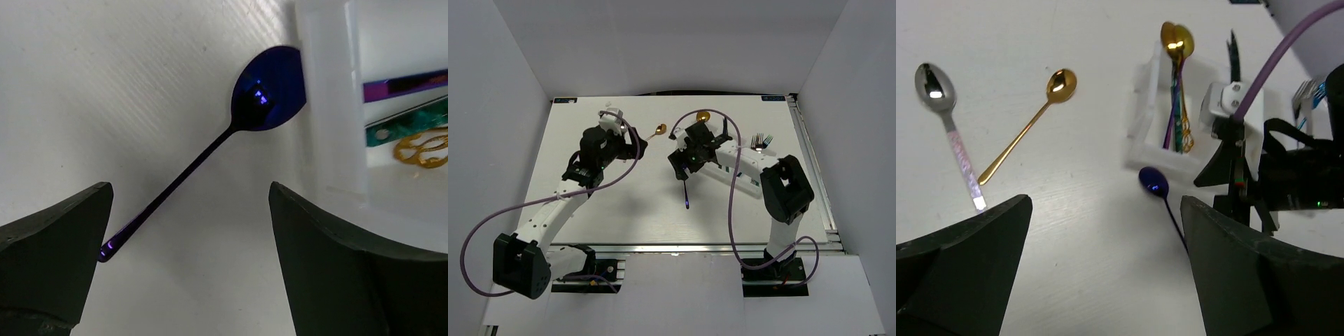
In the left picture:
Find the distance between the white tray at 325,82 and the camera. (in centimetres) 14.2 cm
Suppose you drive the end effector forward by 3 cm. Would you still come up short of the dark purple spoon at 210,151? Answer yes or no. yes
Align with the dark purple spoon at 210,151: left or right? right
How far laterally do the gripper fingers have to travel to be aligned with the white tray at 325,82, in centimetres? right 6.4 cm
